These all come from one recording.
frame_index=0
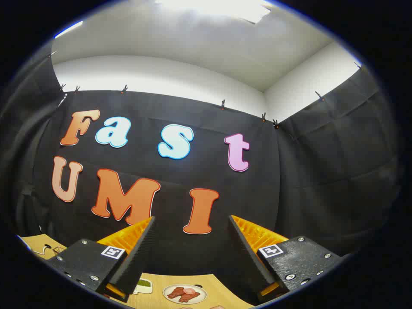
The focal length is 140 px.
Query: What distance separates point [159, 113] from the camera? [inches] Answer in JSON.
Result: {"answer_in": 35.0}
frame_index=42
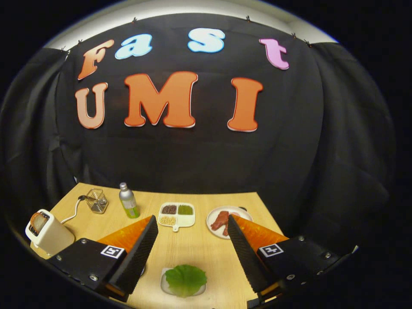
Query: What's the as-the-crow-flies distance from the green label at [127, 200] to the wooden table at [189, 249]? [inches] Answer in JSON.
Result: {"answer_in": 11.9}
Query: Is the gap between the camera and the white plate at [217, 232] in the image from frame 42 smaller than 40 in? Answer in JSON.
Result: {"answer": true}
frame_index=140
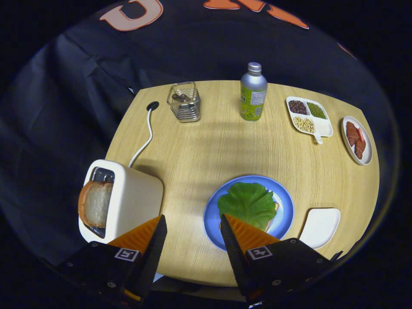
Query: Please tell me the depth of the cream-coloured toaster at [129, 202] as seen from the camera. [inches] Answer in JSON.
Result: {"answer_in": 8.4}
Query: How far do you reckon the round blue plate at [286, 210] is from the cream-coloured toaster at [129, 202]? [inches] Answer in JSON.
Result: {"answer_in": 12.8}
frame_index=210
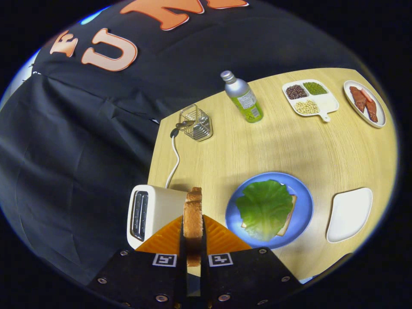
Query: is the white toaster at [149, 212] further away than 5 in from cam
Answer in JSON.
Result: {"answer": true}
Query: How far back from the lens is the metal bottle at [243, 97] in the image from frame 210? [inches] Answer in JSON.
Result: {"answer_in": 11.8}
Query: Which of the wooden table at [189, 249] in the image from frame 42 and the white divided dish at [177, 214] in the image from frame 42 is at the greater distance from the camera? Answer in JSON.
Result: {"answer": "white divided dish"}
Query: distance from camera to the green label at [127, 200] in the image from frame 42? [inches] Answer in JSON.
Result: {"answer_in": 17.4}
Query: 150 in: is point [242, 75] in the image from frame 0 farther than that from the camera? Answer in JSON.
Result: {"answer": false}
